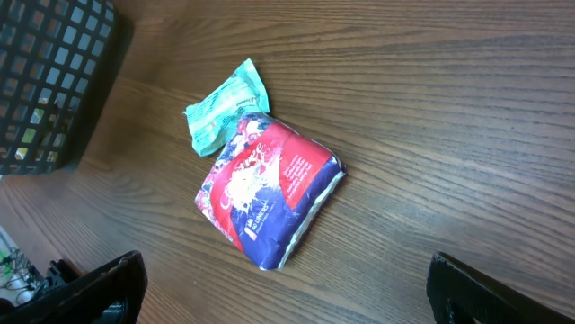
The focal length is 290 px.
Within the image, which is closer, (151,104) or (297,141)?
(297,141)

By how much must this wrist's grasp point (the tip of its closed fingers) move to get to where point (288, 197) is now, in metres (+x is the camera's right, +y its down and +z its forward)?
(0.004, 0.000, 0.182)

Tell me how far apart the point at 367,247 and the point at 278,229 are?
91 millimetres

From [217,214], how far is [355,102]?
0.632 ft

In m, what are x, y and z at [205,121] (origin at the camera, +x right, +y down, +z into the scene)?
(-0.104, -0.051, 0.382)

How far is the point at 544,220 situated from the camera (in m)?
0.227

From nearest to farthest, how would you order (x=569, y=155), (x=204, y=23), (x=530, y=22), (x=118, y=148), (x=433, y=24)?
1. (x=569, y=155)
2. (x=530, y=22)
3. (x=433, y=24)
4. (x=204, y=23)
5. (x=118, y=148)

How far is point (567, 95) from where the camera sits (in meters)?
0.232

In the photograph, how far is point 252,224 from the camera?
29.0 centimetres

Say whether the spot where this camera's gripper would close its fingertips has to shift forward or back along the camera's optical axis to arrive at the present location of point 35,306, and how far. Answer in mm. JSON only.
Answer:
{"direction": "back", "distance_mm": 33}

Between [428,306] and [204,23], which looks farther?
[204,23]

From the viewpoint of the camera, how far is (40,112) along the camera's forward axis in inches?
19.20

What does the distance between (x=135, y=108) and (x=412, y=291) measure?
1.663 ft

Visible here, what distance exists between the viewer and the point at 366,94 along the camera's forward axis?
0.314 metres

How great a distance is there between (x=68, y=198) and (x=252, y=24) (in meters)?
0.504

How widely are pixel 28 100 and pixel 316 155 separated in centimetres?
49.1

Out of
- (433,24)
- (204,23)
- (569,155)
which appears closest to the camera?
(569,155)

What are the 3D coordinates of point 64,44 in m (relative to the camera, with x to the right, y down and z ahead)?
(-0.358, -0.188, 0.468)

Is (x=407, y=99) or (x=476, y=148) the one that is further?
(x=407, y=99)

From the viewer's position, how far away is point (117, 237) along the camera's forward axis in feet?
1.593

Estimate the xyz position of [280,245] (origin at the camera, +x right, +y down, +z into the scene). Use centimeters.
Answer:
(-0.4, 8.2, 28.2)

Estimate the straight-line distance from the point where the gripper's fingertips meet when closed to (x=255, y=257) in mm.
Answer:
206

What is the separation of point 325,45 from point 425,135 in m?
0.158

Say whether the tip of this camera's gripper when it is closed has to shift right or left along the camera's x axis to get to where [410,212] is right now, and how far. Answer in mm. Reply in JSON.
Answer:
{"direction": "right", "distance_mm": 119}

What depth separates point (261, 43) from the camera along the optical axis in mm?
398

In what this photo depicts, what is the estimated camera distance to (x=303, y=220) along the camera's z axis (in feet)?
0.940

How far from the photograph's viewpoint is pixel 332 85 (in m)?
0.335
